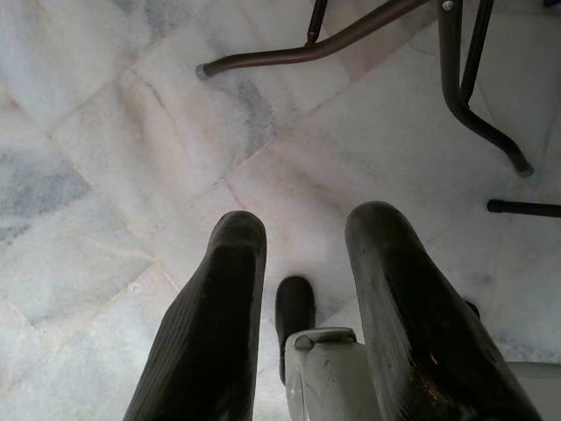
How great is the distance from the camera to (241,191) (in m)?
0.663

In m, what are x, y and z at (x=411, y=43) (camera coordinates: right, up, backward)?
(0.248, 0.322, -0.684)

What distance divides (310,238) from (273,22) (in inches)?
16.46

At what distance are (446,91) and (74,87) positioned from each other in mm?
653

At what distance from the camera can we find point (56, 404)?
2.087 feet

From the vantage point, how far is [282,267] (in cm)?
65.5

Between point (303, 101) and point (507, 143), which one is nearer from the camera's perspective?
point (507, 143)

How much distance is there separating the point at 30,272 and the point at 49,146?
23.5 centimetres

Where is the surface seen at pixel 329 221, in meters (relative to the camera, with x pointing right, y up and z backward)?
(0.085, -0.020, -0.660)

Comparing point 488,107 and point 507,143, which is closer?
point 507,143

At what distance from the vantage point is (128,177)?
0.664 meters

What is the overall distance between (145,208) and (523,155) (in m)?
0.717

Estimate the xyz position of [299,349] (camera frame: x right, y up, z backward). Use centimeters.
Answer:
(1.8, -14.9, -38.1)

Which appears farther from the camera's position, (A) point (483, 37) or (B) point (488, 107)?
(B) point (488, 107)

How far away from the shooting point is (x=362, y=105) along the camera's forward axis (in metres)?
0.674

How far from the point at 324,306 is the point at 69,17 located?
2.416ft

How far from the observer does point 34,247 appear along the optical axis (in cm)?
65.4

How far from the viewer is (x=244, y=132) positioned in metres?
0.670

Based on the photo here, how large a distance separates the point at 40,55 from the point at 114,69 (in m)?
0.146

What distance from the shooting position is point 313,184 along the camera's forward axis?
0.664 m

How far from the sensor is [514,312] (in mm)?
656
